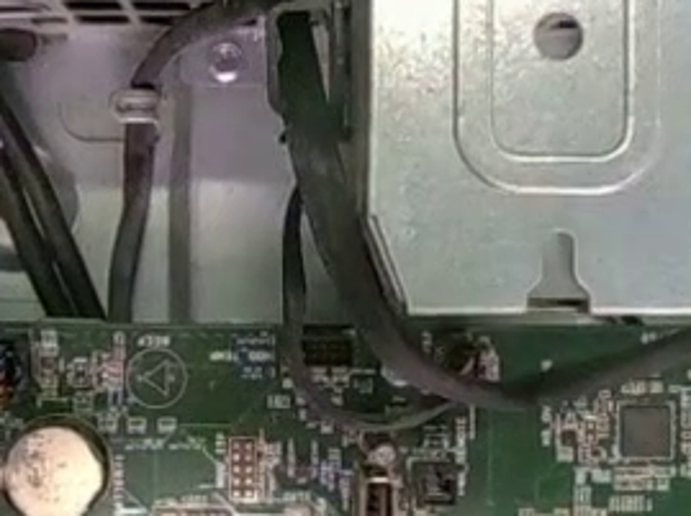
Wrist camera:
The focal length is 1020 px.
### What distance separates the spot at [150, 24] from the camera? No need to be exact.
21 cm

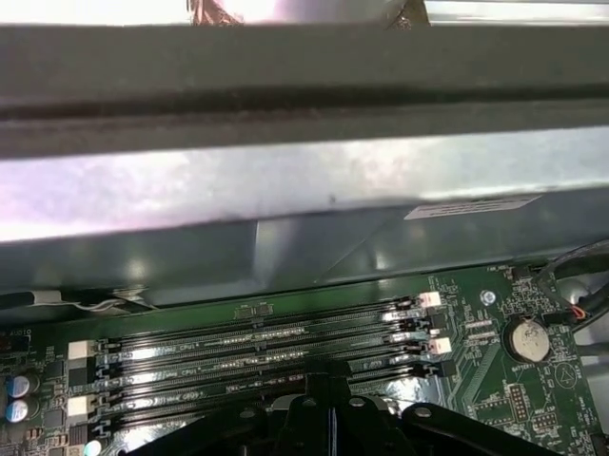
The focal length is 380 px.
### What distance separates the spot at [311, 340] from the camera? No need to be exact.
18 cm

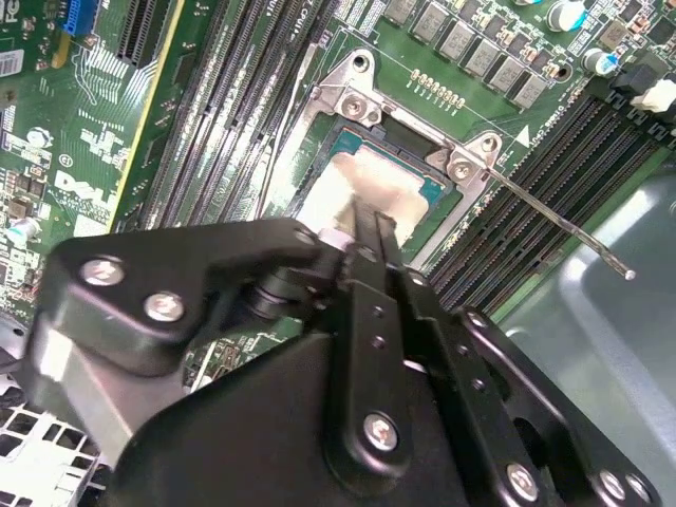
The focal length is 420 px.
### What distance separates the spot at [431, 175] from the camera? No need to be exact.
16 cm

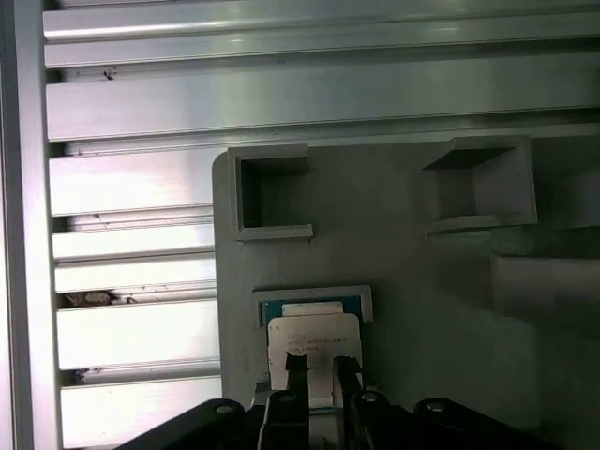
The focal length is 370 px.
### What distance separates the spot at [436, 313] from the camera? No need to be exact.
19 cm

